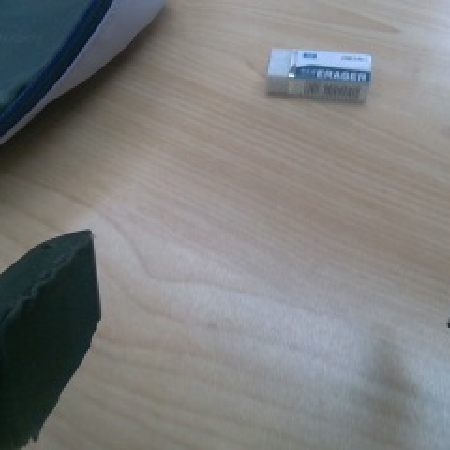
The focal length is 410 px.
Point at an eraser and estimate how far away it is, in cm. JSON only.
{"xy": [319, 75], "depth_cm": 16.8}
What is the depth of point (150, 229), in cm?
14.9
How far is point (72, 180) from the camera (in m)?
0.162
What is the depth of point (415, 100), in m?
0.173
